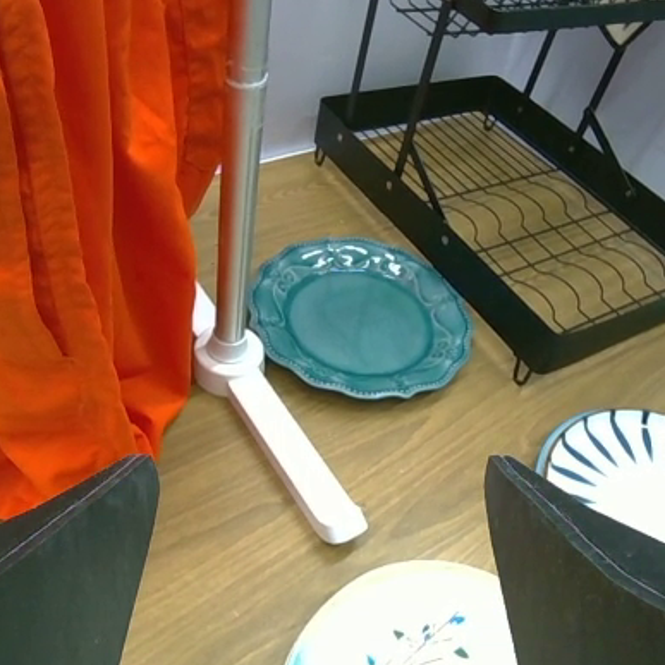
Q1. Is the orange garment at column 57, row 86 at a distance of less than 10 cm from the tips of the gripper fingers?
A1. no

